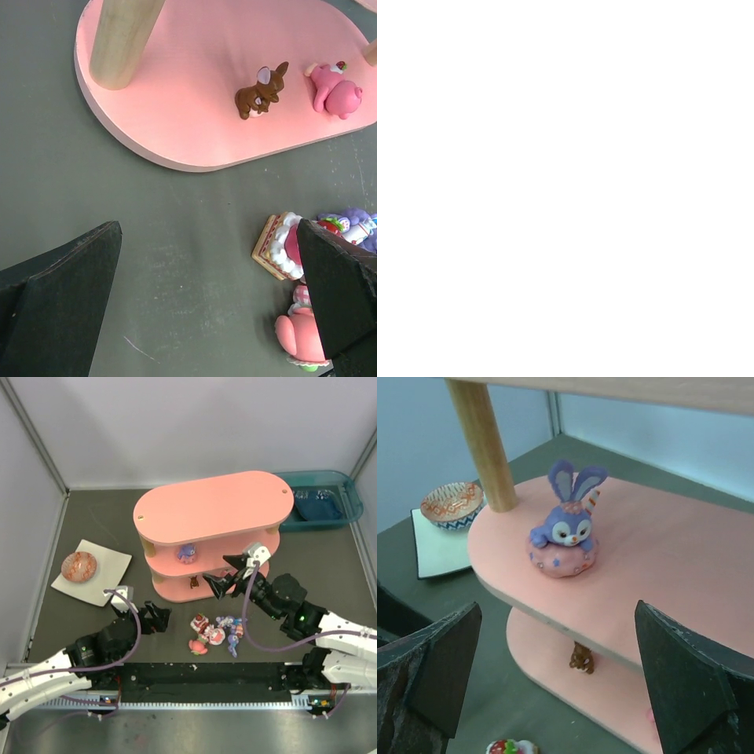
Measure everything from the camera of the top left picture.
To reach the pink figurine at x=336, y=88, the hand has to go right.
The brown figurine at x=261, y=93 is located 14.6 cm from the end effector's fingertips.
The along-axis distance from the fingertips to the pink figurine at x=336, y=88 works out to 19.8 cm.
